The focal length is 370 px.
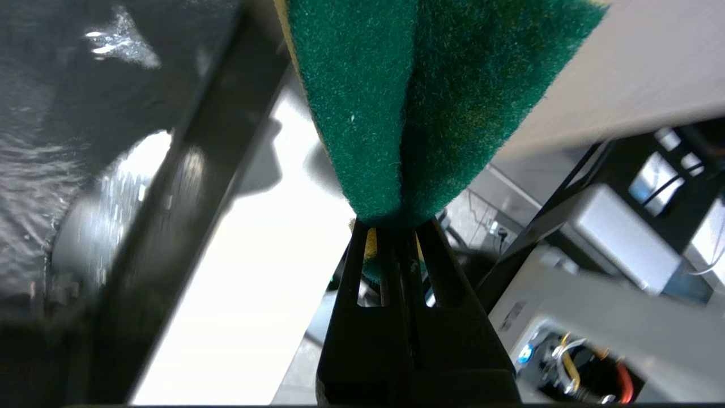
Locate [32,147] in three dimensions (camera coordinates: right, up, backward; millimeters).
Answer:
(-362, 69, -397)

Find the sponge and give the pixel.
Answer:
[419, 102]

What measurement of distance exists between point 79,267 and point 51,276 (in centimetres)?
3.1

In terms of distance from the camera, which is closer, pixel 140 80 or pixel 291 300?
pixel 291 300

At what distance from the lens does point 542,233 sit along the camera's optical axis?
38.4cm

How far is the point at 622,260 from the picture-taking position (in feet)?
1.219

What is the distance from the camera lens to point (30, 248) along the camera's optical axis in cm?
41.9

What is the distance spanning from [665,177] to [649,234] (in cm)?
6.4

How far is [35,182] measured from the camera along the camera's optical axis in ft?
1.332

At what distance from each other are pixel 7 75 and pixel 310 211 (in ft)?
1.203

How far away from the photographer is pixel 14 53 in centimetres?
37.3

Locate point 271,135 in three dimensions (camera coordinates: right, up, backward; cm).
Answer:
(-6.4, 5.1, -25.2)

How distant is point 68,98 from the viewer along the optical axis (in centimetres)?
39.8

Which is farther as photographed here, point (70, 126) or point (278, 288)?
point (70, 126)

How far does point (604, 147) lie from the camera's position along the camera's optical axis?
379mm

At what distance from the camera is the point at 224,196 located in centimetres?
25.3

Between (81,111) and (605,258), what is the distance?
581mm
